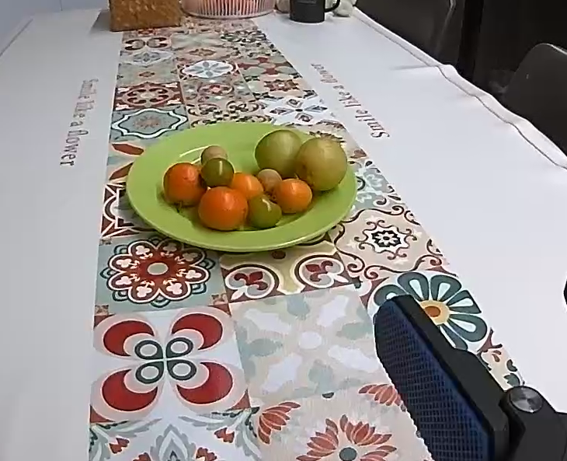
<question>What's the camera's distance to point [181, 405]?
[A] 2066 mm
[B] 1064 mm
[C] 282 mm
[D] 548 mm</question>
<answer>C</answer>
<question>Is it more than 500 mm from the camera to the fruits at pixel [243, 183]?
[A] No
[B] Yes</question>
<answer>A</answer>
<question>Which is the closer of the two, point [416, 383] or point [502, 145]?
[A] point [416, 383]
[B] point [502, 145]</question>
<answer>A</answer>
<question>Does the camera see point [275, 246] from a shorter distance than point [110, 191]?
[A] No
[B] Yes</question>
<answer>B</answer>
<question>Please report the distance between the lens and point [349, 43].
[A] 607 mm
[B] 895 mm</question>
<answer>B</answer>
